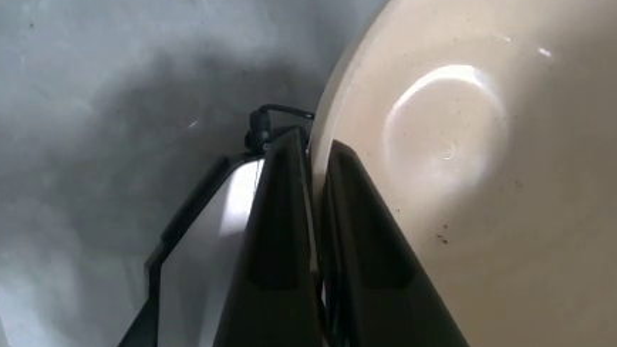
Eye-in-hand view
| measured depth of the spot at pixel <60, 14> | 58.9 cm |
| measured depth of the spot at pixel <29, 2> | 57.2 cm |
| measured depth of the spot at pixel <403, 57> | 14.4 cm |
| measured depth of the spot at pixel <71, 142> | 63.8 cm |
